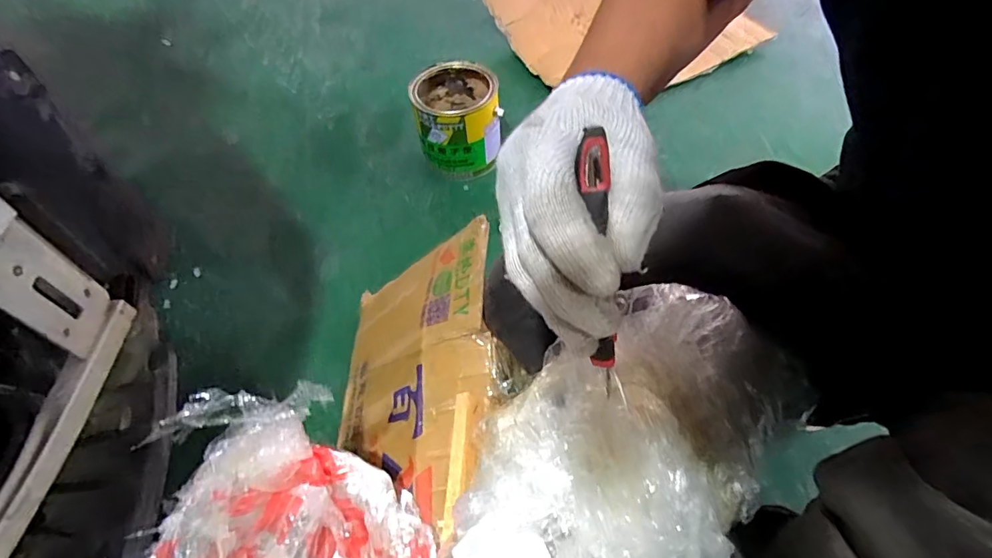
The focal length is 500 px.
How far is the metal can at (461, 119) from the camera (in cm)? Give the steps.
Edges: (455, 60), (455, 177)
True span ≈ 22.0 cm
Span in the image = 177 - 60 = 117 px
Depth = focal length × true span / span in the image = 500 × 22.0 / 117 = 94.0 cm
